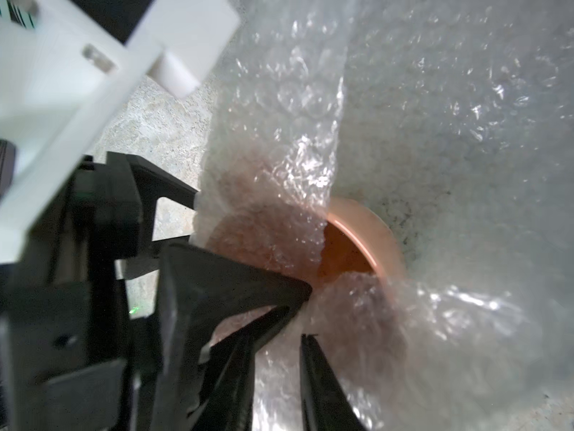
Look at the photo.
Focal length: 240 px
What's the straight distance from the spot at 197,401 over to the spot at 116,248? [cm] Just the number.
5.6
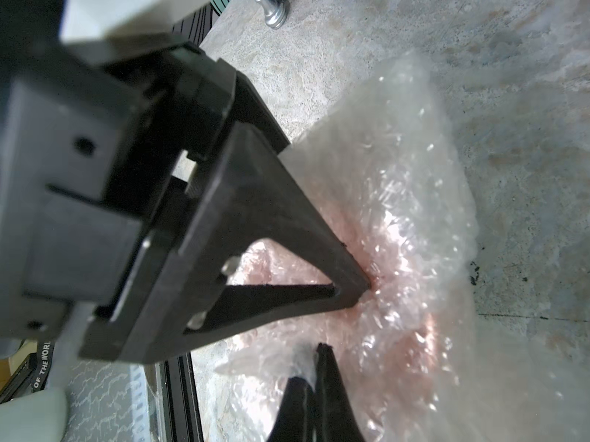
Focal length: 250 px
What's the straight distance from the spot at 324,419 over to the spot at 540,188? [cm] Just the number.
16.5
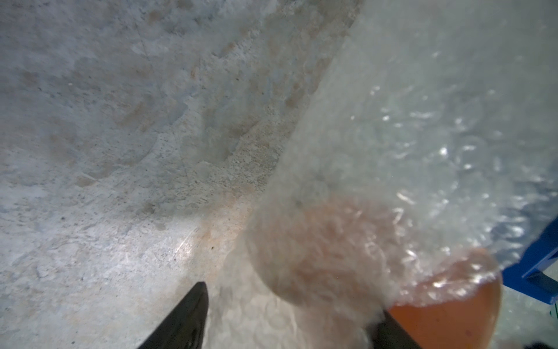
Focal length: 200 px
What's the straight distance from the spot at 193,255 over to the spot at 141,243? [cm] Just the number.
3.4
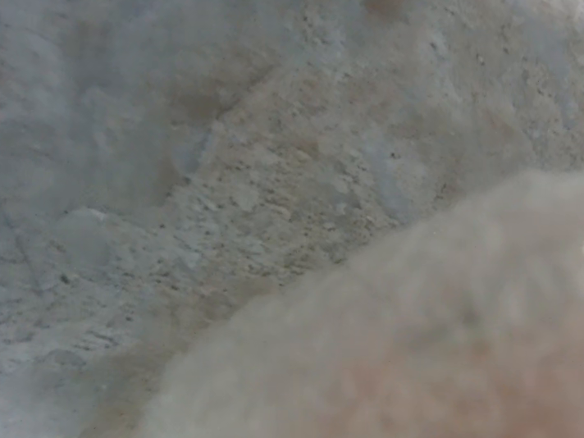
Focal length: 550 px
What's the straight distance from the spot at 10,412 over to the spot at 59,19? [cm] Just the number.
7.1
